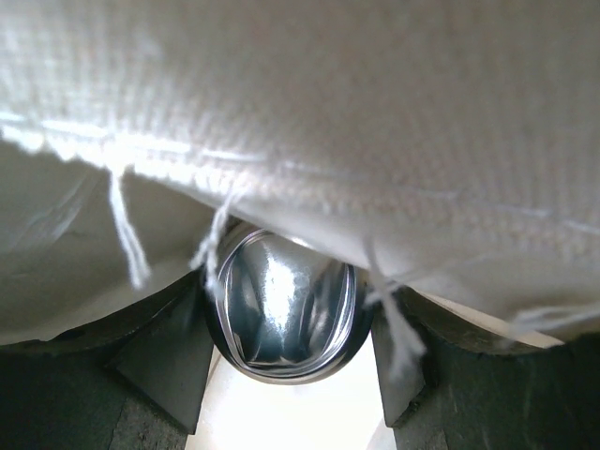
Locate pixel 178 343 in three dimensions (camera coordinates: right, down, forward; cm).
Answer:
(-3.5, 3.3, 10.0)

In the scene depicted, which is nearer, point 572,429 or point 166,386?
point 572,429

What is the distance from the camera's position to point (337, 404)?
0.797 feet

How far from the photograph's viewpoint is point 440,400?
0.065 meters

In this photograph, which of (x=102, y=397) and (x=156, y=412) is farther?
(x=156, y=412)

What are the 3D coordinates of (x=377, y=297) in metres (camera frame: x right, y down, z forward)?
(0.023, 0.025, 0.122)

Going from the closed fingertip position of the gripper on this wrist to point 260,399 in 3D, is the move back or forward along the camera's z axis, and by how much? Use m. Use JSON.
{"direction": "forward", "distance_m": 0.096}

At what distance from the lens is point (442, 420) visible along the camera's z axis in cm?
6.7

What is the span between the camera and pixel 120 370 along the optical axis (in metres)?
0.070

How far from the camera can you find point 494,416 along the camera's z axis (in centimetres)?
5.2

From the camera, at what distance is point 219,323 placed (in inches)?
4.74

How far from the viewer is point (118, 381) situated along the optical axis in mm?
70

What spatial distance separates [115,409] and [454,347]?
0.064m

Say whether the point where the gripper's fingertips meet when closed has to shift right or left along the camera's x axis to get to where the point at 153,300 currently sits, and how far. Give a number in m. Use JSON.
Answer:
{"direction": "left", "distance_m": 0.037}

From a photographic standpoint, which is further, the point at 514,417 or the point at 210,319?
the point at 210,319

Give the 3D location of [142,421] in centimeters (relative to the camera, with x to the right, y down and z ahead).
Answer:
(-3.6, 4.3, 8.0)

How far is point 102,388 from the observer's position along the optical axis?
0.211ft

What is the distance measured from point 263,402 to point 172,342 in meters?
0.172

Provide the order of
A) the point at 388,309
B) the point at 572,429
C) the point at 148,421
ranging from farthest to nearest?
1. the point at 388,309
2. the point at 148,421
3. the point at 572,429

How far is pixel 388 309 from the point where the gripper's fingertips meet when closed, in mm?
52

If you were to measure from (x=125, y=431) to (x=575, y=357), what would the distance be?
81 millimetres

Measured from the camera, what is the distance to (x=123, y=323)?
8.3 centimetres

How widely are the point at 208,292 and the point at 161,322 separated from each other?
0.034 meters

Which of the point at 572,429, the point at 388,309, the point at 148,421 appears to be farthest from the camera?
the point at 388,309

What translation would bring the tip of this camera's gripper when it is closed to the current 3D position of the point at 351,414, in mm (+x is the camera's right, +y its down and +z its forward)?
(34, 108, 93)

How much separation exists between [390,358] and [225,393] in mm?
179

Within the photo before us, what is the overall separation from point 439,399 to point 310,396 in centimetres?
19.8
